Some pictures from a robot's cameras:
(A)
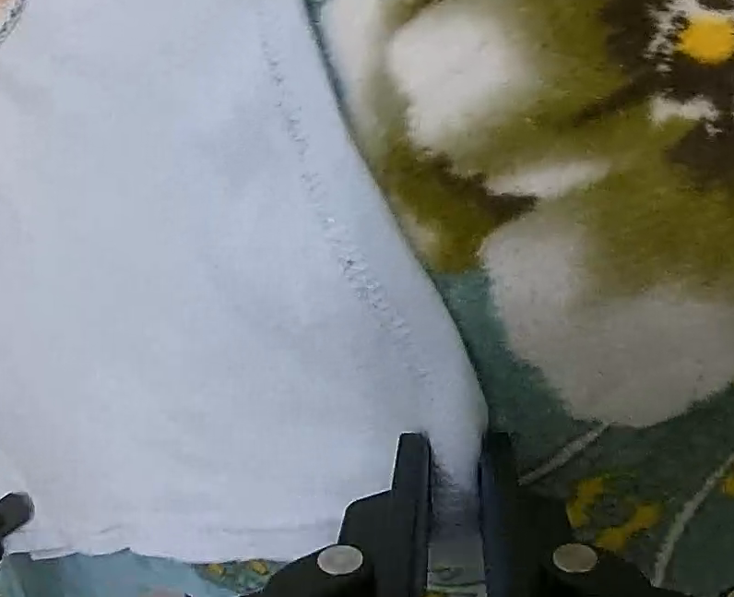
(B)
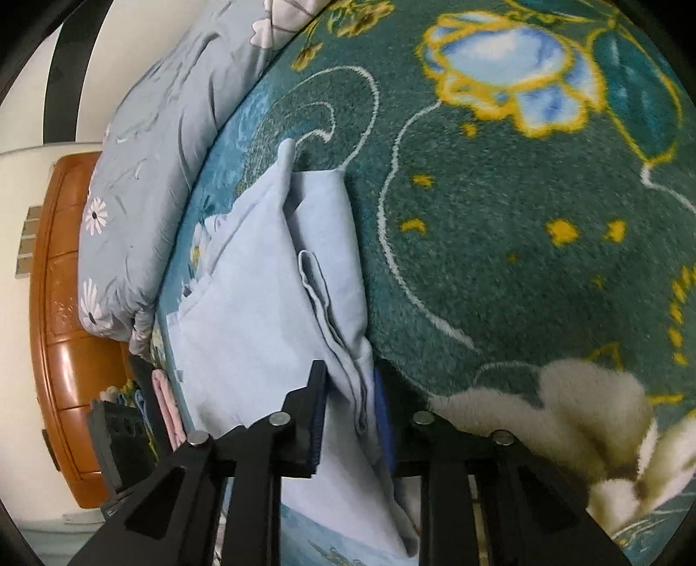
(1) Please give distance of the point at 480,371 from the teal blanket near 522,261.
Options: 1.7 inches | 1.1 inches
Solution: 1.7 inches
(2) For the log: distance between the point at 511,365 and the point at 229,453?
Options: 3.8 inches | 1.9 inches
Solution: 3.8 inches
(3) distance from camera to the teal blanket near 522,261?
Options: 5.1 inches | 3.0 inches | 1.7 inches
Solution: 3.0 inches
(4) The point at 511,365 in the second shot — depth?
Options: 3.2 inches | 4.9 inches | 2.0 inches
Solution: 3.2 inches
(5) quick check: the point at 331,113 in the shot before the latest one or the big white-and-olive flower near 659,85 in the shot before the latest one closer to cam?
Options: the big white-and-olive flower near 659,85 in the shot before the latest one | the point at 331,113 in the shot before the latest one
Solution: the big white-and-olive flower near 659,85 in the shot before the latest one
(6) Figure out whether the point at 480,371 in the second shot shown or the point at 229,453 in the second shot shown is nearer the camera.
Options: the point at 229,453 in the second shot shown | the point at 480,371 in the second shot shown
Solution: the point at 229,453 in the second shot shown
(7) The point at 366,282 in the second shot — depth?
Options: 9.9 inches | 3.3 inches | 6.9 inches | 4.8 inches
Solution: 4.8 inches
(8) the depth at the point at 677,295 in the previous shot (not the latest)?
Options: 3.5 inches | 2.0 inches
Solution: 3.5 inches
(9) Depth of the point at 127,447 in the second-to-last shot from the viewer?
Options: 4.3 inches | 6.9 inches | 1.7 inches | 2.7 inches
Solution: 6.9 inches
